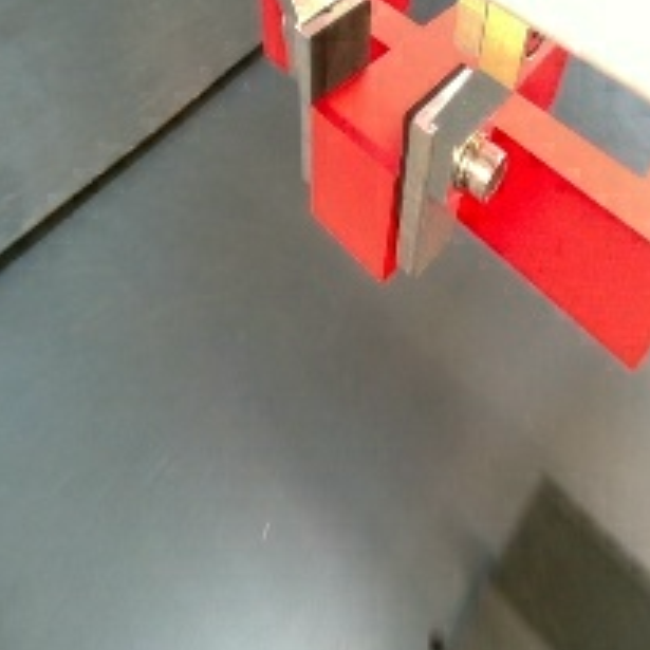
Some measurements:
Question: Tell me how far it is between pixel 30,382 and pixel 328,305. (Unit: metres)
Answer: 0.155

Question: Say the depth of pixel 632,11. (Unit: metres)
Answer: 0.060

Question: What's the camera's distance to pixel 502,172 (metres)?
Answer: 0.114

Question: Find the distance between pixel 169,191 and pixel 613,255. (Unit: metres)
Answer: 0.255

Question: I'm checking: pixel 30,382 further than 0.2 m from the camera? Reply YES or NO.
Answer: YES

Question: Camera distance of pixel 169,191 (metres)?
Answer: 0.309

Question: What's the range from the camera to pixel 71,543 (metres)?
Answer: 0.221

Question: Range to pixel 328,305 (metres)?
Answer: 0.266

